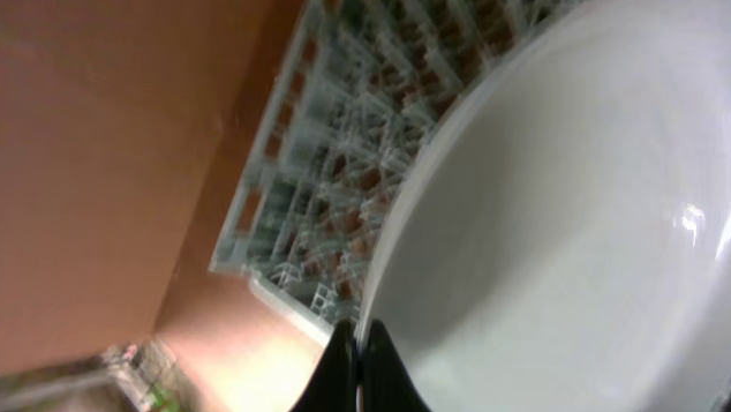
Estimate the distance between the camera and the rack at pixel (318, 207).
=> 47.4 centimeters
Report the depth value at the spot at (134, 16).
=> 45.7 centimeters
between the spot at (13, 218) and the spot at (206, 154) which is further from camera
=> the spot at (206, 154)
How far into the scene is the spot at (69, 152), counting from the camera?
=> 45.7 centimeters
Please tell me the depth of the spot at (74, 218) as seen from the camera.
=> 48.8 centimeters
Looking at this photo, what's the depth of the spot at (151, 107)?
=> 51.1 centimeters
